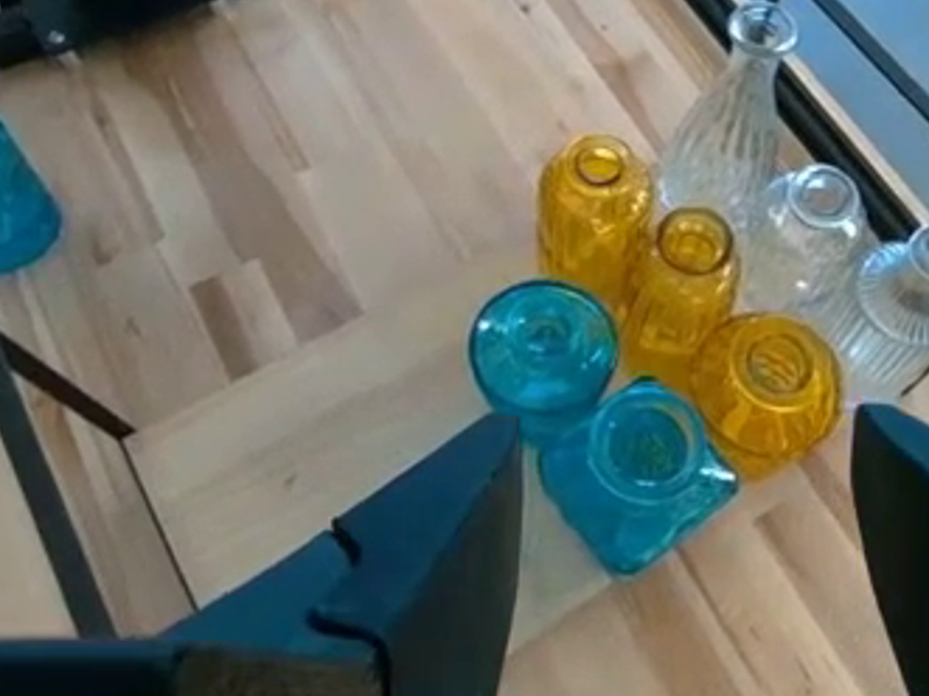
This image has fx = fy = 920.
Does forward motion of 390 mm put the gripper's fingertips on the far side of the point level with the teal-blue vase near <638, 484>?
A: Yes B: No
A
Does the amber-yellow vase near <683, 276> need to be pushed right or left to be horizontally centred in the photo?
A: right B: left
B
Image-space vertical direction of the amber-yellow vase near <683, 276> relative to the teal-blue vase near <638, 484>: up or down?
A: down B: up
B
